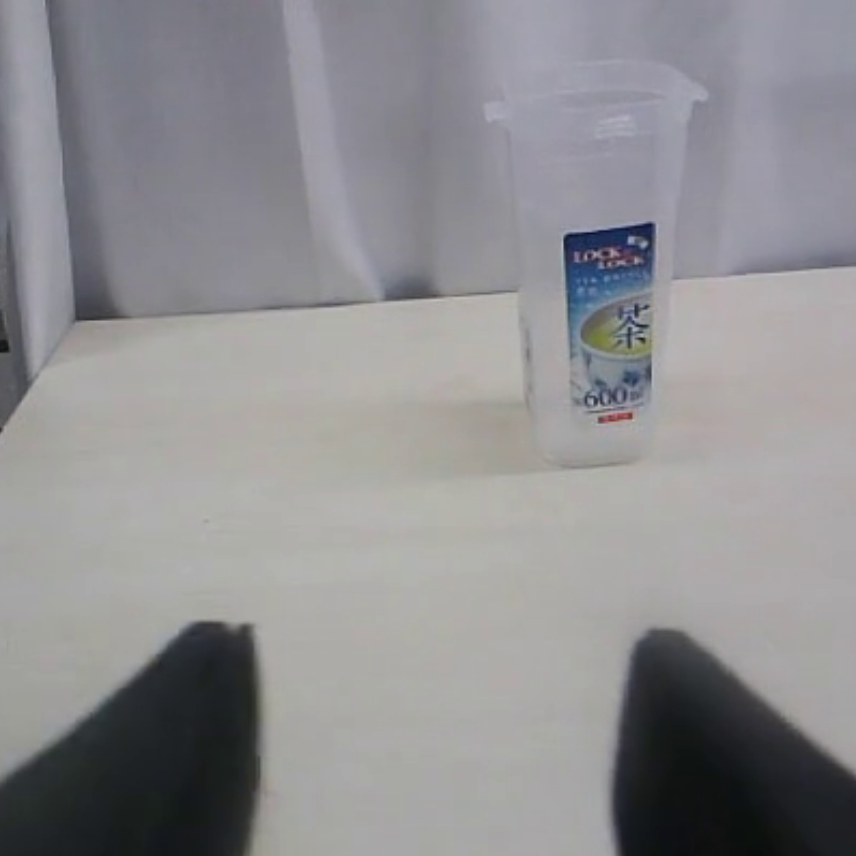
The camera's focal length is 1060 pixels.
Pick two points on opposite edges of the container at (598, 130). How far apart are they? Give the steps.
Physical size ≈ 17.7 cm
Edge pixels: (590, 62), (643, 452)
Size in the image = sqrt((643 - 590)^2 + (452 - 62)^2) = 394 px
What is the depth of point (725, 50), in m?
0.608
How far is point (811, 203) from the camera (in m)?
0.659
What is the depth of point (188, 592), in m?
0.444
